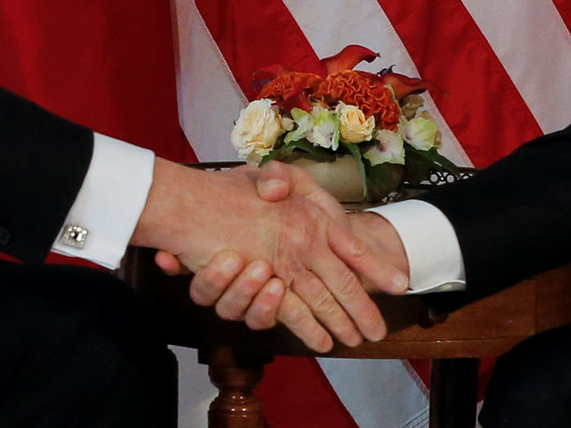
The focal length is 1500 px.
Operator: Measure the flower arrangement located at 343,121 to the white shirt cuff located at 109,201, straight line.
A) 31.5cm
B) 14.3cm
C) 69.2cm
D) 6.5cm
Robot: A)
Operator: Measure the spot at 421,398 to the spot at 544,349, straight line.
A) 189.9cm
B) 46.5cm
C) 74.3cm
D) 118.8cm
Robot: C)
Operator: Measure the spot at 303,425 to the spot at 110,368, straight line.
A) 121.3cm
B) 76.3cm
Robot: B)
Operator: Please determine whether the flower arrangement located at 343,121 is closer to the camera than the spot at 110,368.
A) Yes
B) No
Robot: B)
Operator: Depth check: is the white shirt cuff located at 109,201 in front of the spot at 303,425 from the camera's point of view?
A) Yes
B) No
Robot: A)
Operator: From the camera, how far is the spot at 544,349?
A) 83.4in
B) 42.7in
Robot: B)
